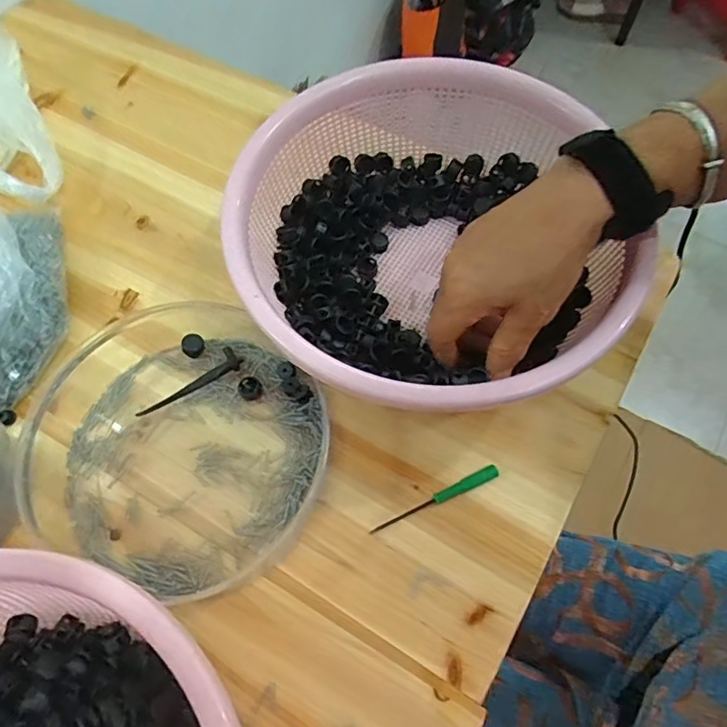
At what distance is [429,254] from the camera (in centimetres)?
45.6

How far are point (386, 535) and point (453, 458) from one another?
2.89 inches

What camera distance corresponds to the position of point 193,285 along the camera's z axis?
0.461 meters

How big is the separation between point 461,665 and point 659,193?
0.972 feet

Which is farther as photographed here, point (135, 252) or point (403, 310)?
point (135, 252)

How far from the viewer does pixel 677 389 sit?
1198mm

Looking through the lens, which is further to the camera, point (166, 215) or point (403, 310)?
point (166, 215)

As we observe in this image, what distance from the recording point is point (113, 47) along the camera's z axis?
0.590m

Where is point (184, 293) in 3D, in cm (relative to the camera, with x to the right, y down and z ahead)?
(-15.4, -6.0, 45.8)

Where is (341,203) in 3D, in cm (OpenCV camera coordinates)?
(-1.8, -13.3, 44.1)

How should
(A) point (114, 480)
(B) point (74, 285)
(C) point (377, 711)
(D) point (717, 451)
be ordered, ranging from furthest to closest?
(D) point (717, 451) → (B) point (74, 285) → (A) point (114, 480) → (C) point (377, 711)

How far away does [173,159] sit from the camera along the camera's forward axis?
522 millimetres

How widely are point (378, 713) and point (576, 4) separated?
199.1 cm

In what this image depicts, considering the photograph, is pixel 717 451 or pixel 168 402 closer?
pixel 168 402

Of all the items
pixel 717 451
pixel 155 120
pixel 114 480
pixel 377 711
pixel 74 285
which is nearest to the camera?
pixel 377 711

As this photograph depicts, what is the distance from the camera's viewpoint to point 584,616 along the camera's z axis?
54.5cm

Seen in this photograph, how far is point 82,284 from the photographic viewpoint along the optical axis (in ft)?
1.517

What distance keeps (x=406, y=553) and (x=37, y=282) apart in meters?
0.351

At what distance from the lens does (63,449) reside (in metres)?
0.403

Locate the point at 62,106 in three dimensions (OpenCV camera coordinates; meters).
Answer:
(-0.314, -0.268, 0.556)

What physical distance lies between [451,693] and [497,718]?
9.70 inches

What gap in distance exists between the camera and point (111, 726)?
0.292m

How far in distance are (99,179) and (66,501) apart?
0.304 m
